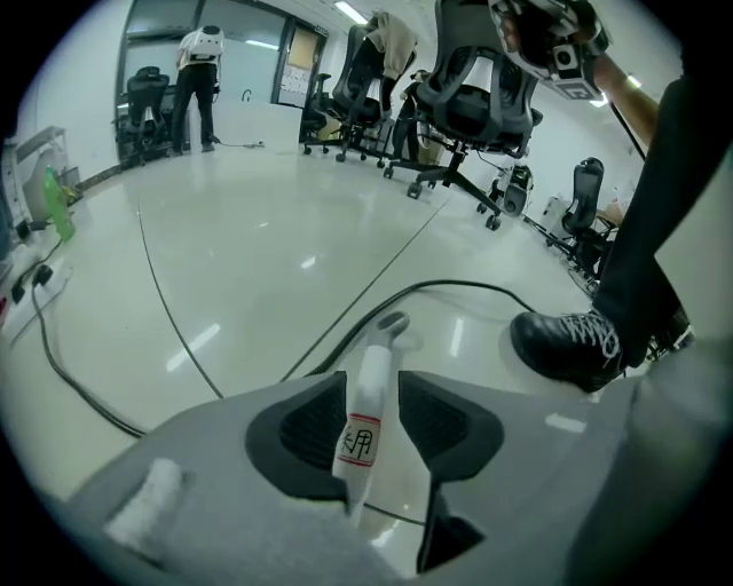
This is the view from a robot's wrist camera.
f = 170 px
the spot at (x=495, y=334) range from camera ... 0.212m.
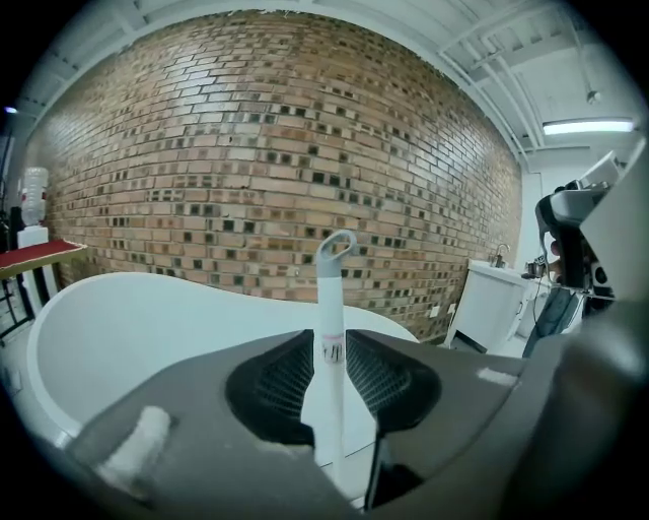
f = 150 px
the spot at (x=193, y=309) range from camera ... 0.468m.
